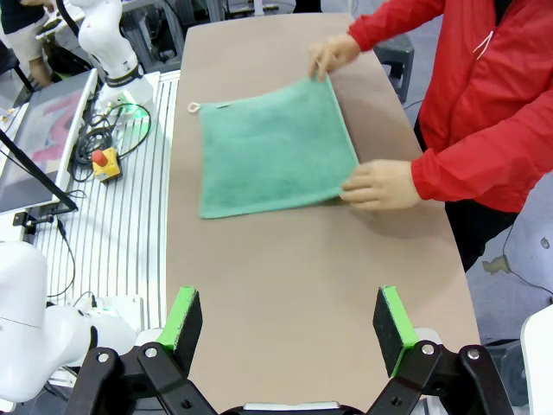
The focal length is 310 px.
How wide is the towel from the gripper's point of view in centimeters? Tell me briefly. Approximately 34.7 cm.
Please give distance of the red stop button near column 104, row 158 from the towel near column 271, row 148. Give it in centimeters. Answer in a sentence. It comes to 48.9 cm.
Can you tell how far the red stop button is from the camera in centimeters? Answer in a sentence. Its depth is about 78.9 cm.
What's the z-distance of the towel from the camera in centimeters? Tell me briefly. 70.5 cm.
